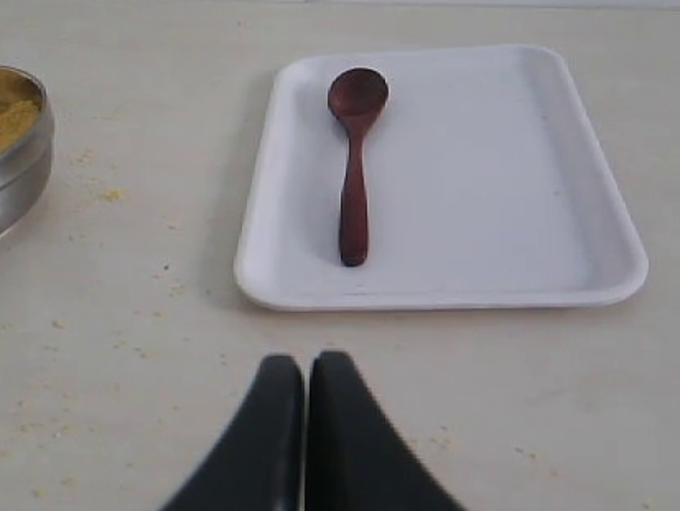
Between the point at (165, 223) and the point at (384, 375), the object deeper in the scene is the point at (165, 223).
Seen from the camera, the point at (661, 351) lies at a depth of 0.36 m.
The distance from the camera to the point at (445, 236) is 0.43 m.
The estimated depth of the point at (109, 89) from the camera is 0.58 m.
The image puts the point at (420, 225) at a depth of 0.44 m.
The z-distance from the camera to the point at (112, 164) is 0.50 m.
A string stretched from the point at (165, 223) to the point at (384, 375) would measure 0.17 m.
